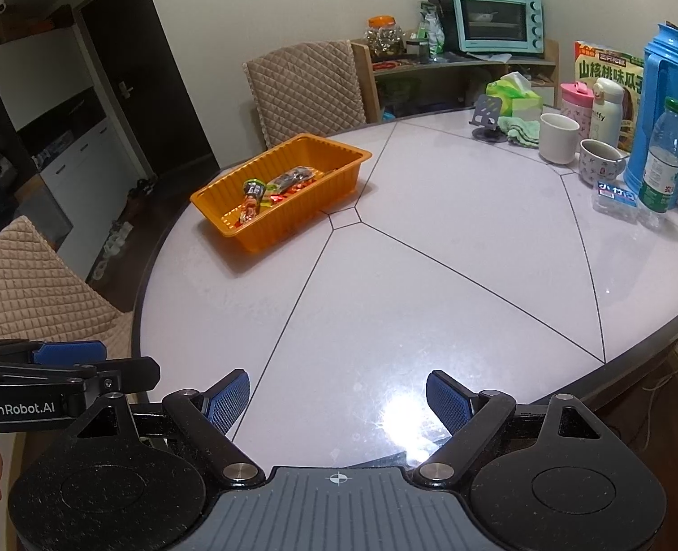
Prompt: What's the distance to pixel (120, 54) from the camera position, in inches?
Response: 81.1 in

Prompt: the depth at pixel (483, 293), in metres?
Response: 0.377 m

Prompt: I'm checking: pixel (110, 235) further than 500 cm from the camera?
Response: no

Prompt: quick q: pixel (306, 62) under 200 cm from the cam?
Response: yes

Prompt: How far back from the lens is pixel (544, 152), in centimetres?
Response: 54.7 cm

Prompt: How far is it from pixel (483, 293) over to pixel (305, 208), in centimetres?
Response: 30.1 cm

